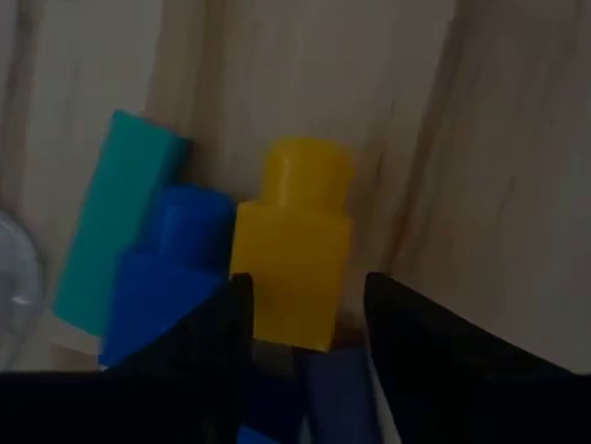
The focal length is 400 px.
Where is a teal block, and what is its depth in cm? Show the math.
Location: (117, 222)
Edge pixels: (66, 322), (153, 124)
Apparent size = √((153 − 66)² + (322 − 124)²) = 216 px
Physical size ≈ 7.7 cm
Distance = focal length × physical size / apparent size = 400 × 7.7 / 216 = 14.3 cm
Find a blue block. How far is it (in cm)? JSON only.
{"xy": [168, 278], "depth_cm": 11.7}
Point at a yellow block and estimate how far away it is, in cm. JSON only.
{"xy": [294, 248], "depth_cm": 10.8}
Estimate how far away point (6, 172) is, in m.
0.153
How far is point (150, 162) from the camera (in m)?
0.128
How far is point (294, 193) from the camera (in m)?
0.109
